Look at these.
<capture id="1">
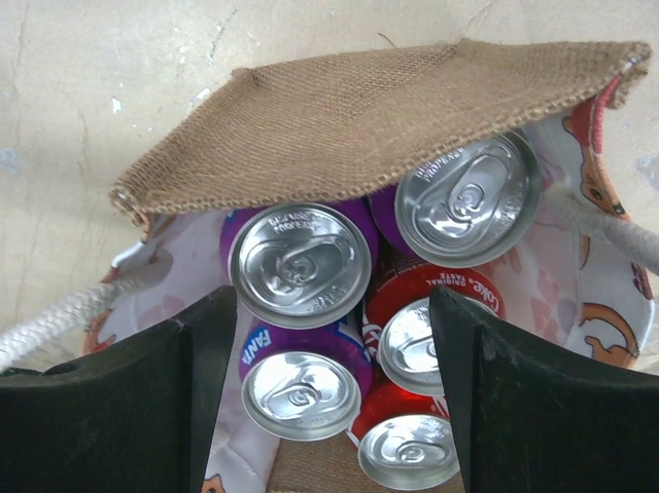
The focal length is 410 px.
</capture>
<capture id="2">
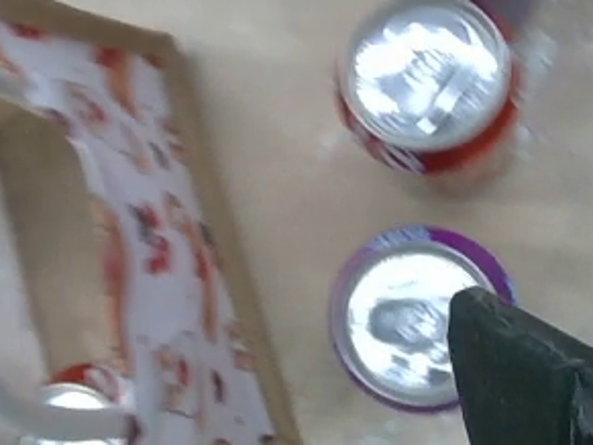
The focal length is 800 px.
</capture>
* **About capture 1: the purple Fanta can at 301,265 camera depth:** 15 cm
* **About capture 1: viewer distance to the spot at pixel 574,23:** 22 cm
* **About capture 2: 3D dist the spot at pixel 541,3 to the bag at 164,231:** 21 cm
